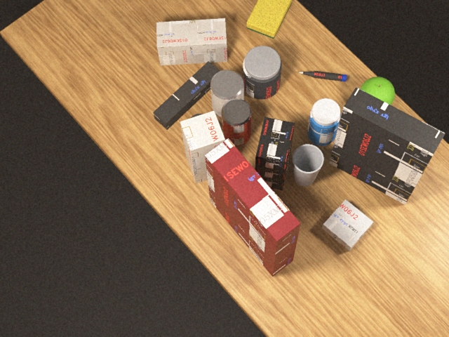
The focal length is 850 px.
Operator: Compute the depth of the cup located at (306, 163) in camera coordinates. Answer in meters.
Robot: 1.89 meters
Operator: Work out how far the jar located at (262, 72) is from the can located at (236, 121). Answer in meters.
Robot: 0.14 meters
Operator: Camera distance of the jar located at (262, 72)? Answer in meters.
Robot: 1.88 meters
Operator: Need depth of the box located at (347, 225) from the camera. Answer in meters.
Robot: 1.84 meters
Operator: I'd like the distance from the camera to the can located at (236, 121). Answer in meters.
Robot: 1.83 meters
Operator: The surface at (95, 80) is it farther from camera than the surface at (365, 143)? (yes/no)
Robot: yes
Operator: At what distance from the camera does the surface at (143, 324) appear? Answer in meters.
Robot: 2.71 meters
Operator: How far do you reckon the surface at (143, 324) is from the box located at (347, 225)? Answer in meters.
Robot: 1.09 meters
